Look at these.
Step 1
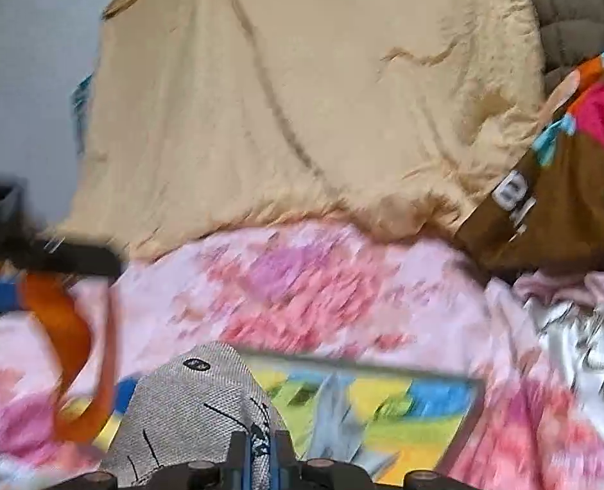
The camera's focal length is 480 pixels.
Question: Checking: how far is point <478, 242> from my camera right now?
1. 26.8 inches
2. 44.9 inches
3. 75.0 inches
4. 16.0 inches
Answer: 1.

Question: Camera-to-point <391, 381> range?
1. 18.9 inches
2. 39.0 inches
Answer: 1.

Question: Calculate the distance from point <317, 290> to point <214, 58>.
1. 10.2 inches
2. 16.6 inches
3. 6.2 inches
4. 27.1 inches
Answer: 4.

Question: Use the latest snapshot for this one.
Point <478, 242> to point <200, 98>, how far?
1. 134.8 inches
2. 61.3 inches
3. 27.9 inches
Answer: 3.

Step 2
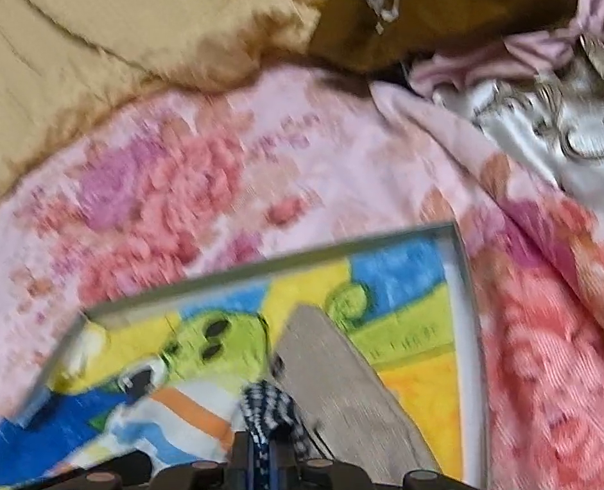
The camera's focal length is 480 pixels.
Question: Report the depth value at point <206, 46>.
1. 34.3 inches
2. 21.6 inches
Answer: 2.

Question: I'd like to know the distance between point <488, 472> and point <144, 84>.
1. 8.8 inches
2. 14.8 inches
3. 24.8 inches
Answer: 3.

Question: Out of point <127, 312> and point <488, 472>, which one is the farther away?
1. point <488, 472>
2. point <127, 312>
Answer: 2.

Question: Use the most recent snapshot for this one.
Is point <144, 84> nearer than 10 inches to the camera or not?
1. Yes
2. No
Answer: 2.

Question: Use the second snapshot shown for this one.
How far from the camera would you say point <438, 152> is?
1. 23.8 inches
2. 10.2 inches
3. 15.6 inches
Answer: 3.

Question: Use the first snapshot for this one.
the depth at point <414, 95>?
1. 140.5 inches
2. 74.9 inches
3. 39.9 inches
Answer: 3.

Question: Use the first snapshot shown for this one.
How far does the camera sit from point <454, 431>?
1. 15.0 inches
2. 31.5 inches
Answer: 1.

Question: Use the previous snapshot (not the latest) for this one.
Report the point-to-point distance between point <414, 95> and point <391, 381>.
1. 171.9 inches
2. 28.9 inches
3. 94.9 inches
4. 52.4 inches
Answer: 2.

